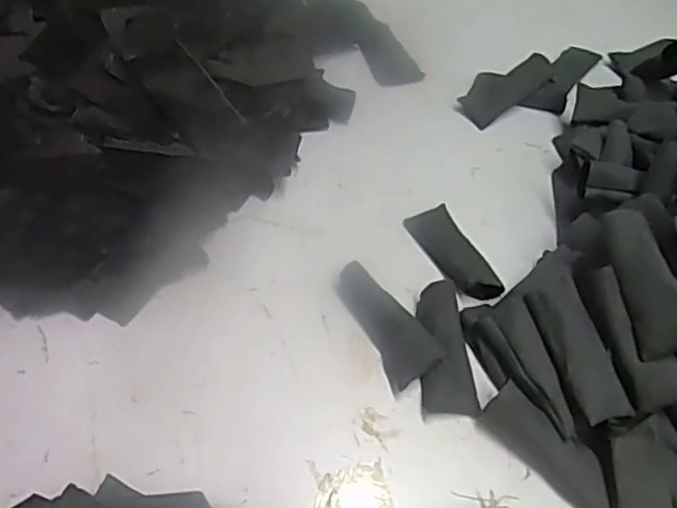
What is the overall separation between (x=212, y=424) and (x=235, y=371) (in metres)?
0.04

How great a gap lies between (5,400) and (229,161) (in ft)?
0.83

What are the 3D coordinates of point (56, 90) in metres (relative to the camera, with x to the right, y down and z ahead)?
(-0.246, -0.143, 0.568)

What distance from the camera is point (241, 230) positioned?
55.3 centimetres

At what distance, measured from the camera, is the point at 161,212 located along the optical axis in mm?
535

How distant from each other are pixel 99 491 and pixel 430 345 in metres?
0.24

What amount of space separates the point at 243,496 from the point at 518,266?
0.30m

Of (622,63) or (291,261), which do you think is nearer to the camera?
(291,261)

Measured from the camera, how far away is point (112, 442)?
435 mm

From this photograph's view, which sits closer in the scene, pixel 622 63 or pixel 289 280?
pixel 289 280

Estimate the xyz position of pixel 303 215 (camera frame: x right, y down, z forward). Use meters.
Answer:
(-0.032, -0.035, 0.579)

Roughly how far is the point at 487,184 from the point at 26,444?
1.468 ft

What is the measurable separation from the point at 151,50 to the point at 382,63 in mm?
268

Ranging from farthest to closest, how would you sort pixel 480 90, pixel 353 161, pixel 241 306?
pixel 480 90
pixel 353 161
pixel 241 306

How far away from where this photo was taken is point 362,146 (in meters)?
0.65

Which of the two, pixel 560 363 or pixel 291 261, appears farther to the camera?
pixel 291 261

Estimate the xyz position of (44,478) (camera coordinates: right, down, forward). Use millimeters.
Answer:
(-188, 143, 416)

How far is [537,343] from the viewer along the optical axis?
0.46m

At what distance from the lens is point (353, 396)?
0.47 m

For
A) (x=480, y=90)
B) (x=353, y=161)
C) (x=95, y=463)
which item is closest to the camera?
(x=95, y=463)

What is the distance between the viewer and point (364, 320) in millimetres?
502

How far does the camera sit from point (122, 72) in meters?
0.56

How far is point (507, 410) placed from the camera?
17.65 inches
